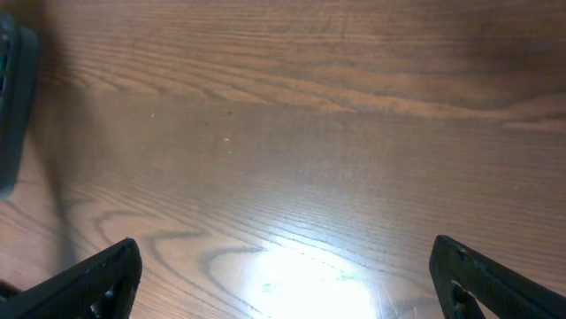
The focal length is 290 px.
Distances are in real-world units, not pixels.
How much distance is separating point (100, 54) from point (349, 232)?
0.480 metres

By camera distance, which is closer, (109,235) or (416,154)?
(416,154)

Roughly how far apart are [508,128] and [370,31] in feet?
0.558

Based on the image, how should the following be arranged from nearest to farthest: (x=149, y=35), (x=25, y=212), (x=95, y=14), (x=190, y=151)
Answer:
(x=190, y=151)
(x=149, y=35)
(x=95, y=14)
(x=25, y=212)

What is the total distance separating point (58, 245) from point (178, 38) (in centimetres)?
40.6

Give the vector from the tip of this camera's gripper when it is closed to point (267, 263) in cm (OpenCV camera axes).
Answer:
(-1.6, 9.5, 25.8)

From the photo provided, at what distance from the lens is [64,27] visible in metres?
0.508

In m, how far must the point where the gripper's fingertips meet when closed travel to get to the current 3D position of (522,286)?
0.063

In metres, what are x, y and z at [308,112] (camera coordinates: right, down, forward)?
(0.033, -0.054, 0.343)

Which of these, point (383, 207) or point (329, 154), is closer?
point (383, 207)

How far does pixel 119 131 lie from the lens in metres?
0.449

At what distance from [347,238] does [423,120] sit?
151mm

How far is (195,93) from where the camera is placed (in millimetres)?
402

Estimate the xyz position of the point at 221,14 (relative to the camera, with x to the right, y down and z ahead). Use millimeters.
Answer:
(-81, -197, 392)

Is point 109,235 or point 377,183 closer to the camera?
point 377,183

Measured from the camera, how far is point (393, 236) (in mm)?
303

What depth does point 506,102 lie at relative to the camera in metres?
0.273

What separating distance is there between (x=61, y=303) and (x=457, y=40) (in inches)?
14.07

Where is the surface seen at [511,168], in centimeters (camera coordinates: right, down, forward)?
(22.0, 1.0, 27.0)

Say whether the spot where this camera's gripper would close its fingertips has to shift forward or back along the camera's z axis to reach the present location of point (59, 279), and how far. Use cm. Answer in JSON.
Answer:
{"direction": "back", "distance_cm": 2.8}

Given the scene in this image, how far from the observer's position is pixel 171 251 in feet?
1.327

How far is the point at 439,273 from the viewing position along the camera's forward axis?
91 millimetres

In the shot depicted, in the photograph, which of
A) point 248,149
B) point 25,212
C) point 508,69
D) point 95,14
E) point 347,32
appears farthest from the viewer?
point 25,212

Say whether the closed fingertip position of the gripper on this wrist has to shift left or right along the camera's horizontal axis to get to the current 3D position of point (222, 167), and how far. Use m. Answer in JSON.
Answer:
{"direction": "left", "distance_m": 0.077}

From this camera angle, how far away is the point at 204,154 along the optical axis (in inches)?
15.41

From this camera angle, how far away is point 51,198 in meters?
0.500

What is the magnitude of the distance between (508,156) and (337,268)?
204 mm
